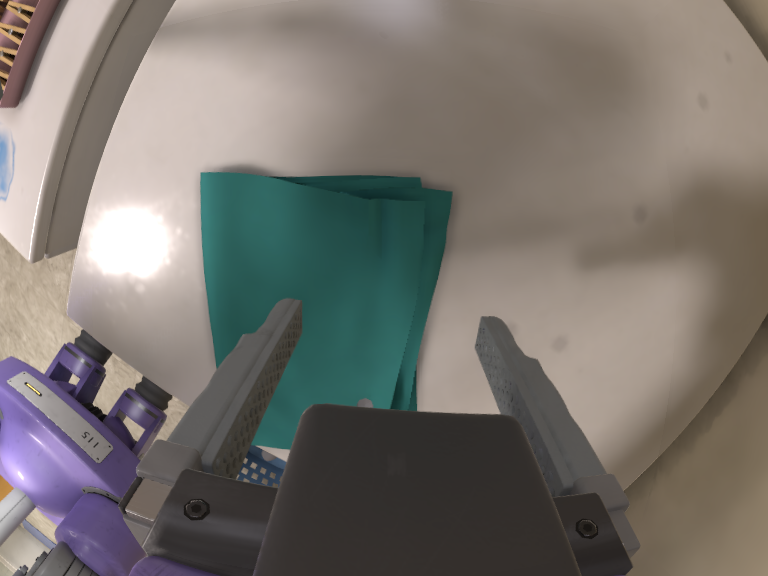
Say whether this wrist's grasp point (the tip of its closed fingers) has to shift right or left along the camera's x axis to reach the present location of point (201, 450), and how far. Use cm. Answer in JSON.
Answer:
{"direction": "left", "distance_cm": 4.5}

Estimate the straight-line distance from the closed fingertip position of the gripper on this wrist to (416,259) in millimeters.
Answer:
71

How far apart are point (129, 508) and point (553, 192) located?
0.834ft

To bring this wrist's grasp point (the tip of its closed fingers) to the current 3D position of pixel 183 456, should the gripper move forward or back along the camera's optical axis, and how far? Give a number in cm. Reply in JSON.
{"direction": "back", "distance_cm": 10.1}

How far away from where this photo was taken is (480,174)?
21.8 centimetres

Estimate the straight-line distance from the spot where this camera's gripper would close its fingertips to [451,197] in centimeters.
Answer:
9.5

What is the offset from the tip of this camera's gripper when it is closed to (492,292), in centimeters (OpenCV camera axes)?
(7.0, -1.4, 7.4)

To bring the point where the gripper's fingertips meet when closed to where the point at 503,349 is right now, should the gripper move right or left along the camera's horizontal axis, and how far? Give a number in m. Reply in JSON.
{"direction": "right", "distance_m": 0.043}

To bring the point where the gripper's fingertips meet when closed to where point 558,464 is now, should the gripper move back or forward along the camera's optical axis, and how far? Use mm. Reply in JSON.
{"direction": "back", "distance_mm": 89}

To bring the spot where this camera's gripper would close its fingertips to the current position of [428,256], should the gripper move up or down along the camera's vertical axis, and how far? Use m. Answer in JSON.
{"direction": "up", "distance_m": 0.036}

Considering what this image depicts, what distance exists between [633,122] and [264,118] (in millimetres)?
248

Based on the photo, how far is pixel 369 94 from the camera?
0.204 metres

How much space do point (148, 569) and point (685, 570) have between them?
1.548 ft

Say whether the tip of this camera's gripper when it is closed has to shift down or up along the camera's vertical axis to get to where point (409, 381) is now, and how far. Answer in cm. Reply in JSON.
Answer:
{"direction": "down", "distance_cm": 5.0}

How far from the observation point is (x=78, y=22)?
6.95 inches

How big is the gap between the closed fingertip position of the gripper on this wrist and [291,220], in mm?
103

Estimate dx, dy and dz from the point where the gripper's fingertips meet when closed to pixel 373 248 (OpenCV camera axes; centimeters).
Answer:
(-0.9, -4.1, 5.9)

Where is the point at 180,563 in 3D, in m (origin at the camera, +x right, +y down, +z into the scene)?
(-0.031, 0.041, 0.039)

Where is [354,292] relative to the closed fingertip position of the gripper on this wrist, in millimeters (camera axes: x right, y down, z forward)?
(-22, -14, 72)

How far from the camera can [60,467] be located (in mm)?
398
